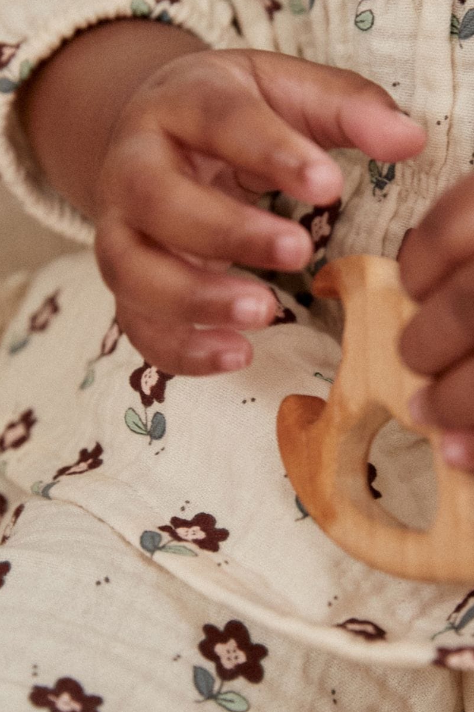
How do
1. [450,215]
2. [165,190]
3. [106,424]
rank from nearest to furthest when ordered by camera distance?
[450,215] < [165,190] < [106,424]

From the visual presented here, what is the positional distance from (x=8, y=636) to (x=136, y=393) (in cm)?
14

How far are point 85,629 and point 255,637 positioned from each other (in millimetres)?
69

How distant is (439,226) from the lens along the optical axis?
1.42 feet

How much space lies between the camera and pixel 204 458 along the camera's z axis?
60 cm

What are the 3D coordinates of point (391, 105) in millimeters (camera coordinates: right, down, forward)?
(62, -100, 545)

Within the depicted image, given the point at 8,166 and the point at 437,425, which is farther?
the point at 8,166

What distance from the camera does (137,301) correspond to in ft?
1.79

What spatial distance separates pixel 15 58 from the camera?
69cm

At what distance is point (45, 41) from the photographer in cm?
69

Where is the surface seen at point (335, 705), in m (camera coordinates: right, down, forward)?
(0.04, 0.14, 0.56)

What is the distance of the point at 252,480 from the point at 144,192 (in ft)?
0.45

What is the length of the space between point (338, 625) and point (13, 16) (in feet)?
1.16

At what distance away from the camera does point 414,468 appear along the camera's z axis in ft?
1.97

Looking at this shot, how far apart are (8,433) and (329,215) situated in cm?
21

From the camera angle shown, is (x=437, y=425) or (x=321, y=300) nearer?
(x=437, y=425)

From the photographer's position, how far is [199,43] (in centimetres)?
69

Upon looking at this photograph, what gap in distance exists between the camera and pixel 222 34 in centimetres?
71

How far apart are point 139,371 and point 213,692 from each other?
159mm

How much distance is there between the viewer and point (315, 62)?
58cm

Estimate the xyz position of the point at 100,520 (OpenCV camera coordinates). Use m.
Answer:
(-0.06, 0.07, 0.60)

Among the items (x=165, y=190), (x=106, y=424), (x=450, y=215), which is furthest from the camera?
(x=106, y=424)

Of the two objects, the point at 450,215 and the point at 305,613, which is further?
the point at 305,613
